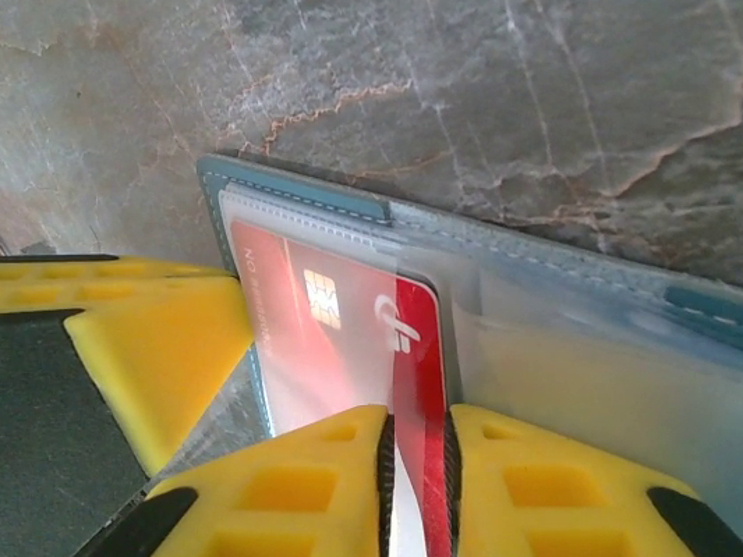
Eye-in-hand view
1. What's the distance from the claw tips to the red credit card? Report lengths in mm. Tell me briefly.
My estimate: 22 mm.
